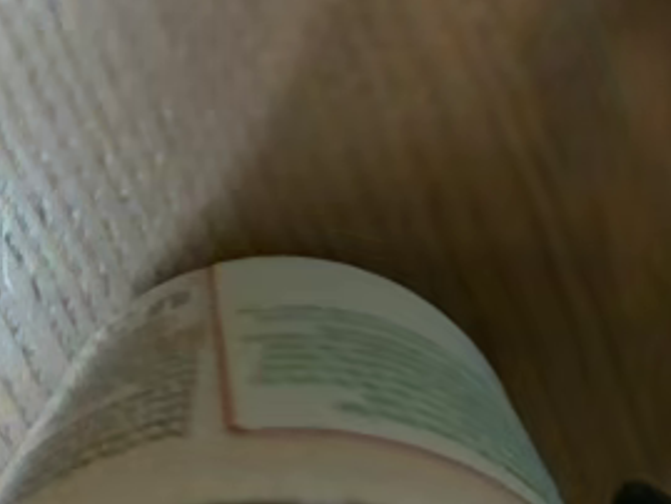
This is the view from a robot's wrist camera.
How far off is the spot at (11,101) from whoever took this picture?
Looks like 10.2 cm.
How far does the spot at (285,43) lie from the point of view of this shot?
It's roughly 10.2 cm from the lens.
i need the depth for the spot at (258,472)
About 6.6 cm.
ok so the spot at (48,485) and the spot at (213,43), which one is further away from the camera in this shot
The spot at (213,43) is more distant.
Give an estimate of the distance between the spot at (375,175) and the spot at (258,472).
Close to 5.2 cm.
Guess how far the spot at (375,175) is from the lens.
The camera is 10.8 cm from the spot at (375,175).
